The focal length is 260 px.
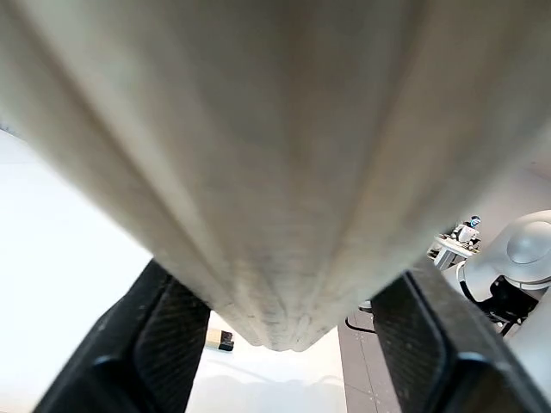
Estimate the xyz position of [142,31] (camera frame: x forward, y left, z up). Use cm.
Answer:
(3.7, 2.0, 2.8)

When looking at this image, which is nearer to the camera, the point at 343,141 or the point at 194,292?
the point at 343,141

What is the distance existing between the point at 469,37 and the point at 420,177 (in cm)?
2.0

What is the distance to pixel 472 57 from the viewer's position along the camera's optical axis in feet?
0.121

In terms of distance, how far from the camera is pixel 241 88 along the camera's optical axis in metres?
0.037

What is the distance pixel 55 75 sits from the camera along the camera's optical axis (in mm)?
47

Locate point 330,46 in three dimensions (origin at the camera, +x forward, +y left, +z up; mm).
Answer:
(35, -6, 24)

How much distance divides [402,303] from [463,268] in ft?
1.155

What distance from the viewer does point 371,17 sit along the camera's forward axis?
34 millimetres

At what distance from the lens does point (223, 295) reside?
0.068 meters

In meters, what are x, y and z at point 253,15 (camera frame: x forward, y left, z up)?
(0.034, 0.004, 0.027)

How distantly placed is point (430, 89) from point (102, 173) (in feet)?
0.195

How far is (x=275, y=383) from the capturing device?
35.1cm

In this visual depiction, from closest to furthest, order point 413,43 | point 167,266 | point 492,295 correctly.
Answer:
point 413,43 < point 167,266 < point 492,295

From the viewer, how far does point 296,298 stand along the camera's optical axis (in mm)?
67

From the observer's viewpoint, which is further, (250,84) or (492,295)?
(492,295)

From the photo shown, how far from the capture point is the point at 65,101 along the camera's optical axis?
49 mm

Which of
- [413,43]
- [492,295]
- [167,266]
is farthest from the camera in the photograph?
[492,295]

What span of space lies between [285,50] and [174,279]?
0.167ft

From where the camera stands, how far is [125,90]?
0.136 feet

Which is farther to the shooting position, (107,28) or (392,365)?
(392,365)

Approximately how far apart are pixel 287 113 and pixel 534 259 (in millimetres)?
331
